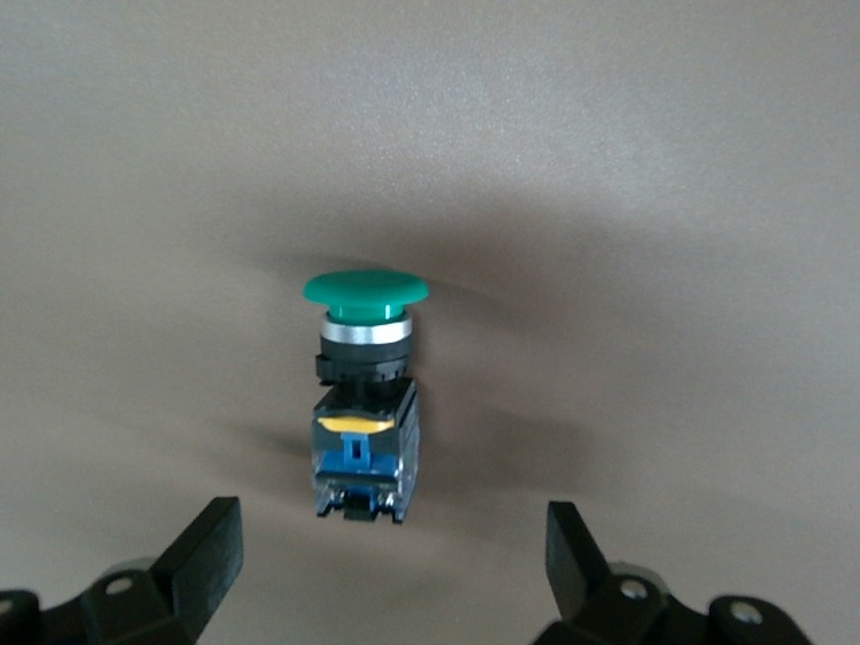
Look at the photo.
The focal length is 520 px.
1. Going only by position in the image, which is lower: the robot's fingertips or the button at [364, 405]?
the robot's fingertips
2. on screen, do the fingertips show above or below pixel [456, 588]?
above
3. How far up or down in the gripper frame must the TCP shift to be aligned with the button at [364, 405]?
up by 35 millimetres
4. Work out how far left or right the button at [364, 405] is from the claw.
left by 10 millimetres
